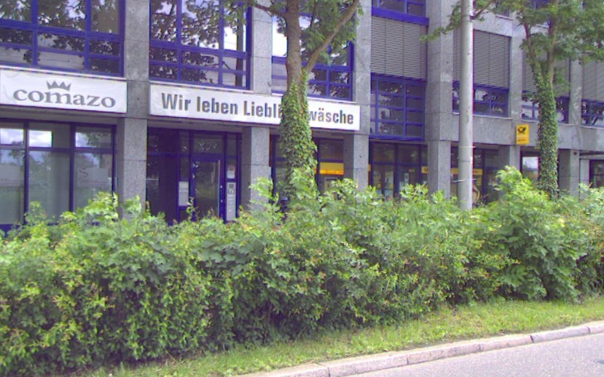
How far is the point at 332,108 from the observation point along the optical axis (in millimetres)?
19880

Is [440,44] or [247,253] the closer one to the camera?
[247,253]

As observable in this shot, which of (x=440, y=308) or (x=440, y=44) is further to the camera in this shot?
(x=440, y=44)

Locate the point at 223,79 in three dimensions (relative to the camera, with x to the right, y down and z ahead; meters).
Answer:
(-2.10, -2.78, 17.76)

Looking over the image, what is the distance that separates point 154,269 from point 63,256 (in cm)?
75

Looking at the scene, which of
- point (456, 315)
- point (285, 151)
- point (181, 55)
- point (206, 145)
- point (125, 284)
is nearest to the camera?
point (125, 284)

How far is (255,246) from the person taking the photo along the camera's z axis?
6172 mm

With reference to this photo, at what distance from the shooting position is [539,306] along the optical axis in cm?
859

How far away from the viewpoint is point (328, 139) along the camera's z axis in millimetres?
26339

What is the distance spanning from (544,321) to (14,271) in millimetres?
5787

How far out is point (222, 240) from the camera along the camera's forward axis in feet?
20.2

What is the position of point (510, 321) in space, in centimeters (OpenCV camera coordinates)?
(218, 138, 773)

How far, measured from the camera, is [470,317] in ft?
25.2

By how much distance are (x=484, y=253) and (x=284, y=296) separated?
327cm

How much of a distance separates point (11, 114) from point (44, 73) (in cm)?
297

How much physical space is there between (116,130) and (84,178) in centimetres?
284

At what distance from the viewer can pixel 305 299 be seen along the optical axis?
6.47m

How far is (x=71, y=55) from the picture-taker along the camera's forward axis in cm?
1490

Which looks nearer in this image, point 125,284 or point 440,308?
point 125,284

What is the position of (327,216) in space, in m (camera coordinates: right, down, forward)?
(0.25, 0.30, 7.46)

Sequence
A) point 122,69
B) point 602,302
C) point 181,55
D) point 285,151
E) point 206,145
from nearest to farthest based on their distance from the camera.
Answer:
point 602,302 → point 285,151 → point 122,69 → point 181,55 → point 206,145

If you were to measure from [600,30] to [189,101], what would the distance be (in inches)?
425

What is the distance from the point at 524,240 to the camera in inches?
354
